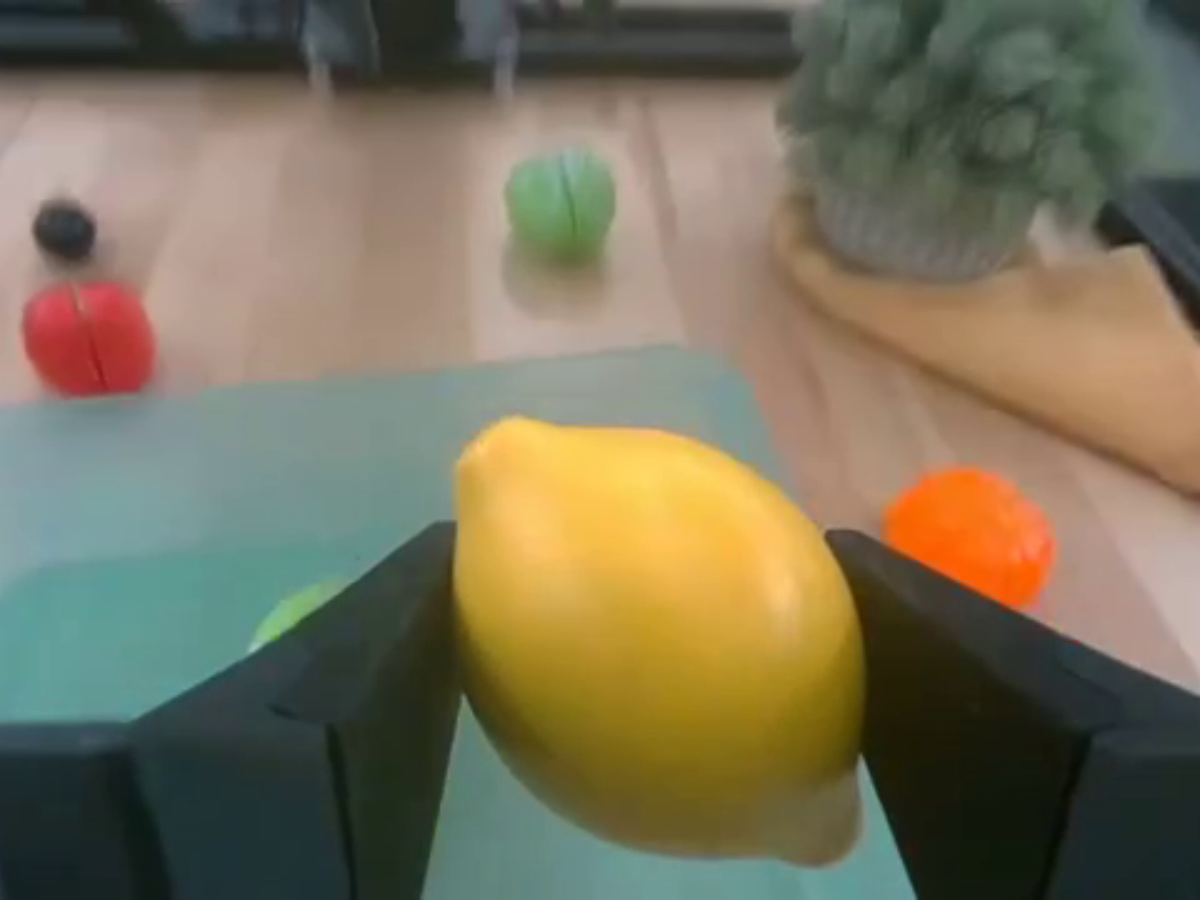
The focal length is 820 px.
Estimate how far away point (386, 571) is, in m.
0.09
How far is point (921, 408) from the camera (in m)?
0.34
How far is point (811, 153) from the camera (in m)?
0.33
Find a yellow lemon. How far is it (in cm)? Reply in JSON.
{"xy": [663, 658], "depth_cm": 7.6}
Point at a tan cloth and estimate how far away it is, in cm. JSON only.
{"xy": [1063, 338], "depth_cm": 33.6}
